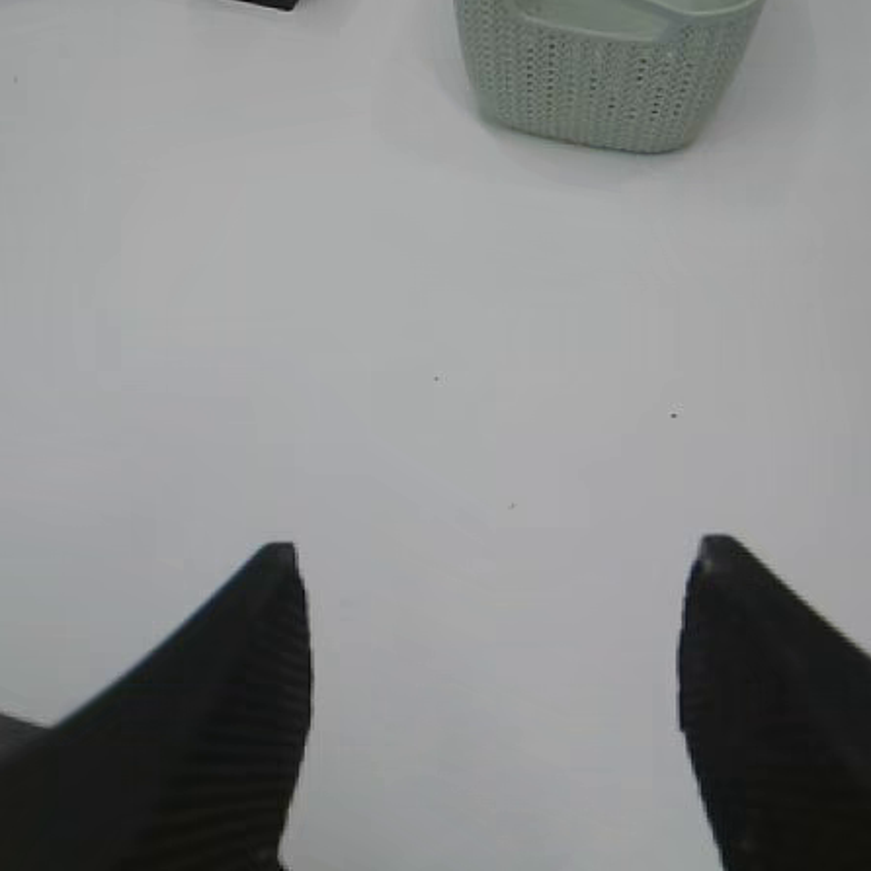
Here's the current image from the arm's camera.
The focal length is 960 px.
how far ahead along the gripper direction is the basket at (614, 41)
(Unit: cm) -> 35.2 centimeters
to point at the basket how must the gripper move in left right and up down
(Unit: cm) -> right 6.2 centimeters / up 2.7 centimeters
